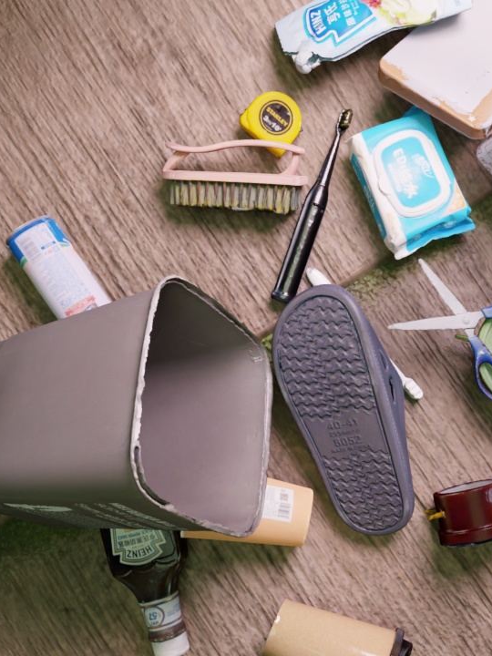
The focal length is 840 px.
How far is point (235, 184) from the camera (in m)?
0.82
